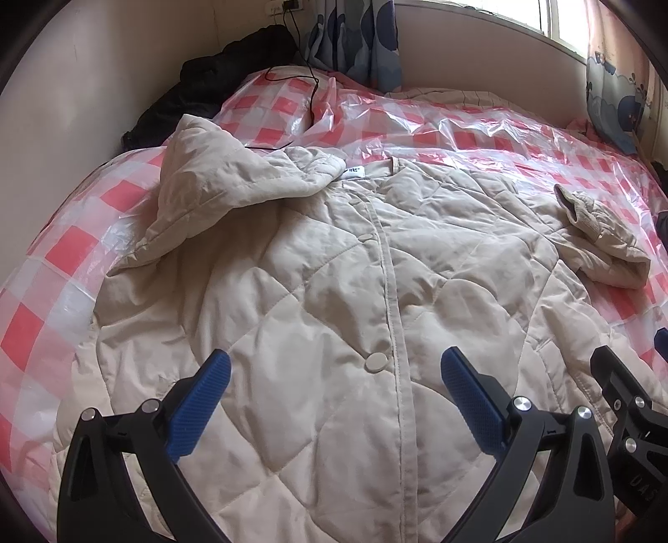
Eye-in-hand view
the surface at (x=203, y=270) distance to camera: 22 cm
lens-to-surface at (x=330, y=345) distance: 18 cm
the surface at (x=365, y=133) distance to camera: 49 cm
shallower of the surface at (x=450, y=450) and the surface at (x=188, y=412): The surface at (x=188, y=412)
